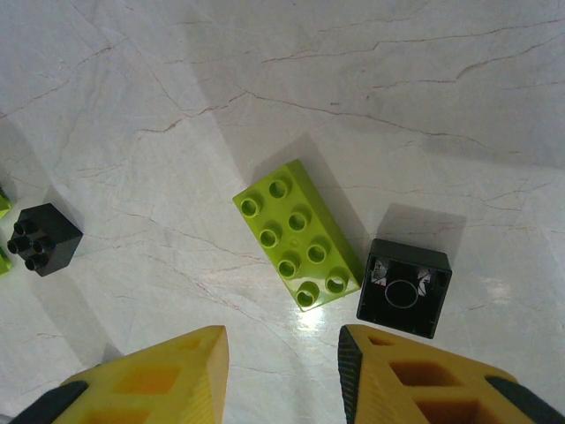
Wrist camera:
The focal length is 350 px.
Operator: To crop this photo so the green lego near (287, 215) stays in but the black square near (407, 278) is cut off, which side should I trim from, right or left?
Robot: right
Operator: If the black square and the green lego near (287, 215) swapped places, which one would move leftward in the picture, the black square or the green lego near (287, 215)?
Robot: the black square
